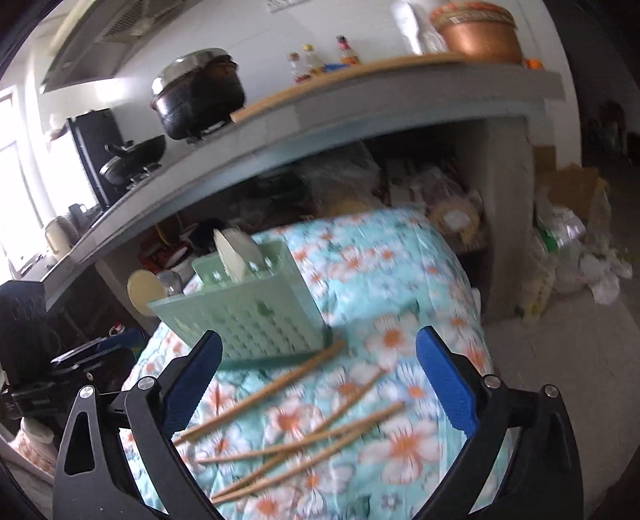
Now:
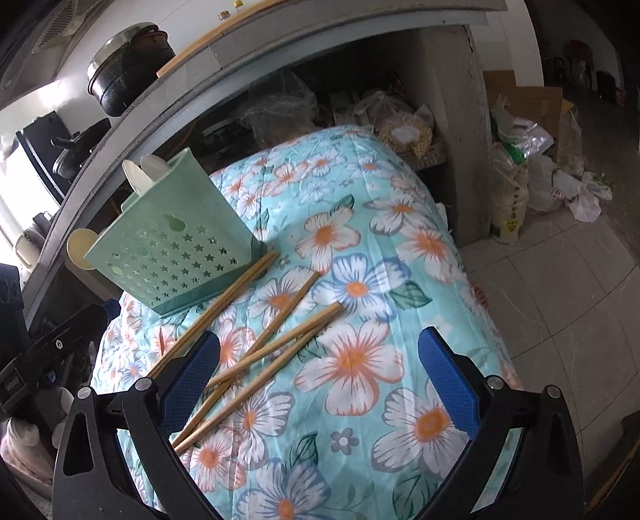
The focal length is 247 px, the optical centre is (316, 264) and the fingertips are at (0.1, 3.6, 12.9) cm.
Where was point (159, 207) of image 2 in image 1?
[253, 294]
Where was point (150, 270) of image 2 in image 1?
[220, 335]
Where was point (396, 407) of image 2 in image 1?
[433, 480]
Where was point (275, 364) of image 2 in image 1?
[342, 442]
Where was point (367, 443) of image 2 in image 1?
[408, 503]
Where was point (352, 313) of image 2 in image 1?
[410, 410]
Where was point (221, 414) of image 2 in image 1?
[284, 475]
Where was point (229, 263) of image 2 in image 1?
[302, 346]
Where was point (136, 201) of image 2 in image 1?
[232, 284]
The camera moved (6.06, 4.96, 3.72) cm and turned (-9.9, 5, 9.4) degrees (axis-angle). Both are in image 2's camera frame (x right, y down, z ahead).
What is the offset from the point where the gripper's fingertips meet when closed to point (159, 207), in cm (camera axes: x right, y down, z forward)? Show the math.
Match in image 1: (253, 294)
Lens distortion: too large to triangulate
Depth ≈ 17.4 cm
Right of the camera ≈ -13.3 cm
Down from the camera ≈ -4.8 cm
Offset = (right, down, depth) - fingertips = (-13.3, -4.8, 17.4) - (0.1, 3.6, 12.9) = (-13.4, -8.4, 4.5) cm
Between the fingers? no
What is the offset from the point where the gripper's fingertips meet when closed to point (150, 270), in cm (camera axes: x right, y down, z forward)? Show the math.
Match in image 1: (220, 335)
Lens distortion: too large to triangulate
Depth ≈ 22.5 cm
Right of the camera ≈ -18.3 cm
Down from the camera ≈ 0.6 cm
Offset = (right, down, depth) - fingertips = (-18.3, 0.6, 22.5) - (0.1, 3.6, 12.9) = (-18.4, -3.0, 9.6) cm
Between the fingers? no
